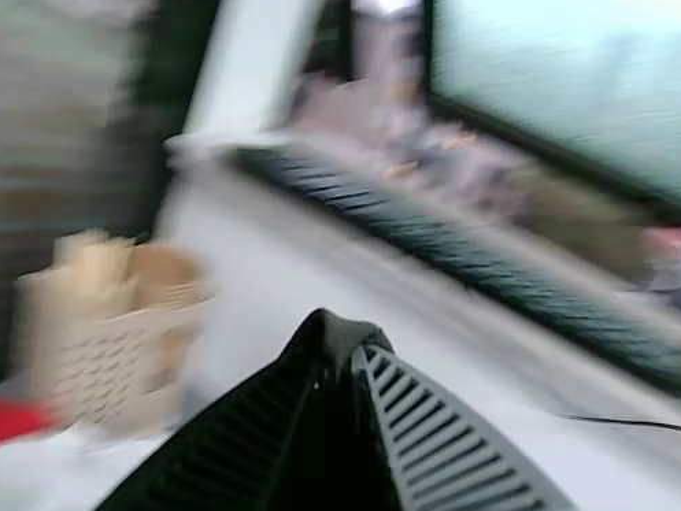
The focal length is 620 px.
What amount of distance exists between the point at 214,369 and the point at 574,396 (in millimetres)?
415

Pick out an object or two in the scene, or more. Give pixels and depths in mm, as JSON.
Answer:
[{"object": "screen", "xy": [615, 67], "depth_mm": 580}, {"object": "pale basket", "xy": [115, 328], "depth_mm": 562}, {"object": "keyboard", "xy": [478, 274], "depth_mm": 600}]

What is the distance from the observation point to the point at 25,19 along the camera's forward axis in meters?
0.600

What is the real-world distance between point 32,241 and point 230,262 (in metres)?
0.218

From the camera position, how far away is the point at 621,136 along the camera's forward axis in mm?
612

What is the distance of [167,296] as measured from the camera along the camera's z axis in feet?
2.097

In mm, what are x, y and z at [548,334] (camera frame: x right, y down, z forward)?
(190, 73, 565)

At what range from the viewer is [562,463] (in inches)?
21.83

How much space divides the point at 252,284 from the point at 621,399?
0.405 m

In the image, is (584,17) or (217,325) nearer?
(584,17)

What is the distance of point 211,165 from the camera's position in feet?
2.430

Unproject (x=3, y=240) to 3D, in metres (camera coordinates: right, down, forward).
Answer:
(-0.359, -0.016, 0.679)

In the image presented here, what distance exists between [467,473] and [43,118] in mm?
676

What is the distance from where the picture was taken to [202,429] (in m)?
0.100

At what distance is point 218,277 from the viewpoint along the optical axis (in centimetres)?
75.3

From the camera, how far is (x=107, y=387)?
0.587m

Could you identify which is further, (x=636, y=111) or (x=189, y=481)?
(x=636, y=111)

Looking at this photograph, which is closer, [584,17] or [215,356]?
[584,17]
